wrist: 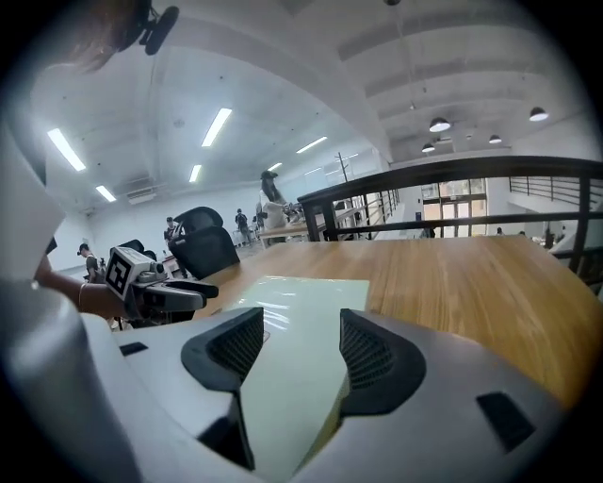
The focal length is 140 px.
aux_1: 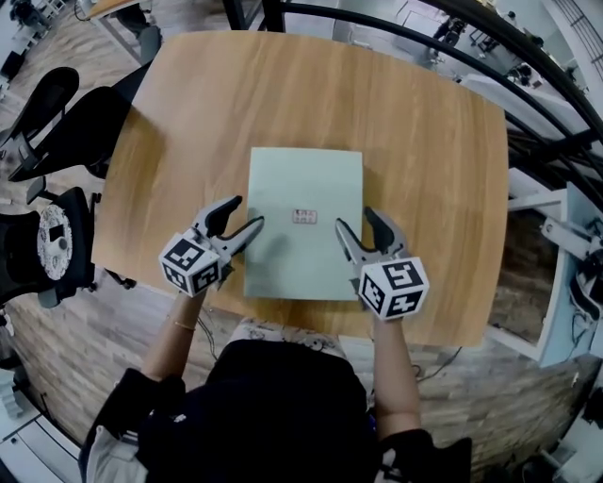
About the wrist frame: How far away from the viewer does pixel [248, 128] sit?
It's roughly 3.45 meters from the lens.

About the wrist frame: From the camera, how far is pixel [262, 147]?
Maybe 4.80 meters.

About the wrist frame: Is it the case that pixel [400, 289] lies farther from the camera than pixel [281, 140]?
no

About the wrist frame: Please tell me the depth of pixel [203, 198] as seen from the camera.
5.04 meters or so.

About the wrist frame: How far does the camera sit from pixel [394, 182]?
0.52 meters from the camera.

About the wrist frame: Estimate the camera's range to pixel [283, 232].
1.62 meters or so.

